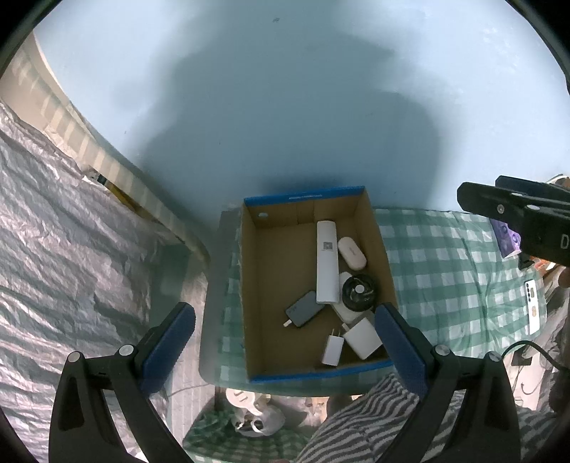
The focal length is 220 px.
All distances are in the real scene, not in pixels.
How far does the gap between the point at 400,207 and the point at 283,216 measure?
289 millimetres

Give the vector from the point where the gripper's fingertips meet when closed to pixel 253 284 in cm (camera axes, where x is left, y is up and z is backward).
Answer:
(5.3, -4.6, -25.3)

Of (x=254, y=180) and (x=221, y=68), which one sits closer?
(x=221, y=68)

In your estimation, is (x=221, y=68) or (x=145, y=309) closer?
(x=221, y=68)

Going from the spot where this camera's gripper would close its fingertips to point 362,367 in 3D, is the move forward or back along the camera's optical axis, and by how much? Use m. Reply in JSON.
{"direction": "forward", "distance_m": 0.122}

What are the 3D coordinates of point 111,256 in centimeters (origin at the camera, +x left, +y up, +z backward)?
(36.8, -3.6, -36.2)

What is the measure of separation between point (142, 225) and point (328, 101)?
1.558ft

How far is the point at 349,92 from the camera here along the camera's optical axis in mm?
246

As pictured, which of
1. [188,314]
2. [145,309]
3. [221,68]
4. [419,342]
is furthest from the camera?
[145,309]

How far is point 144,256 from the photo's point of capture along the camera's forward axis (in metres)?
0.47

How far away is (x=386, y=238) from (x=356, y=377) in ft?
0.98

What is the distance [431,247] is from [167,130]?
1.960 feet

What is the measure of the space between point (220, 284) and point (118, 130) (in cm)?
38.7

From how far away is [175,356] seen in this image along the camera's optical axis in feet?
0.27

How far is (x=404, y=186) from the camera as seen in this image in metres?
0.41

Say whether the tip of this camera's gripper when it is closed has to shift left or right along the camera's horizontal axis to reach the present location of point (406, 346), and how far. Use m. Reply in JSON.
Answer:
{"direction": "right", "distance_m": 0.052}

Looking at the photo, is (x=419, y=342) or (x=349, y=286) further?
(x=349, y=286)

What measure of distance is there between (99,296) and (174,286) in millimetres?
363

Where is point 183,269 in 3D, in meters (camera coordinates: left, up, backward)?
(0.366, -0.112, -0.743)

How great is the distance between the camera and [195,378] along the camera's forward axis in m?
0.72

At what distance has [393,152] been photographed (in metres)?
0.33

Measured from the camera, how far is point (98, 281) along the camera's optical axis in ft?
1.07

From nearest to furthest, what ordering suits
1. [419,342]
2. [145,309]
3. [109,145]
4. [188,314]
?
[419,342] < [188,314] < [109,145] < [145,309]

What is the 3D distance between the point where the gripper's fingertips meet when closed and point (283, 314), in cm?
28.9

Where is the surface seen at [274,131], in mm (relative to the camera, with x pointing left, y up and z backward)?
(14, 174, -325)

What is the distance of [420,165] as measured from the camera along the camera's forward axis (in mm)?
346

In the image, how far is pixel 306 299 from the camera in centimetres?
37.2
